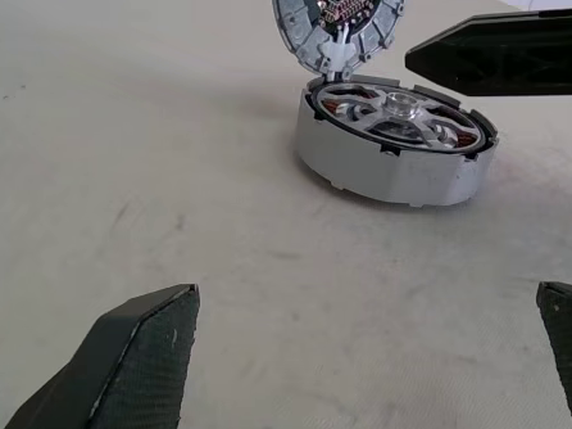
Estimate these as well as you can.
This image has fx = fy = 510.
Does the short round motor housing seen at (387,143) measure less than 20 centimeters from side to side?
Yep
